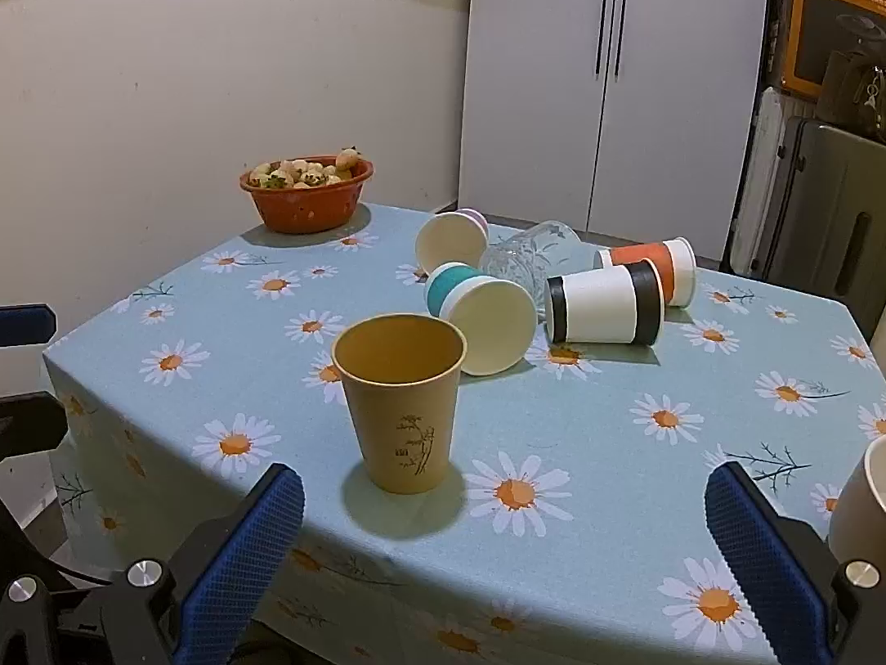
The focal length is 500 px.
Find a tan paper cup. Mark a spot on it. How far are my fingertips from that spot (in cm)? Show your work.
Where the fingertips would meet: at (504, 470), depth ~ 12.9 cm
Tan paper cup: at (400, 361), depth ~ 28.7 cm
Forward = object depth - fingertip depth = 28.7 - 12.9 = 15.8 cm
Right of the fingertips ~ -5.9 cm
Down from the fingertips ~ -1.9 cm
Straight-line distance = sqrt(forward**2 + right**2 + down**2) = sqrt(15.8**2 + (-5.9)**2 + (-1.9)**2) = 17.0 cm
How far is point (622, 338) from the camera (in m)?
0.41
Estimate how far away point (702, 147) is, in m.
1.50
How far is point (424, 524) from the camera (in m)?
0.26
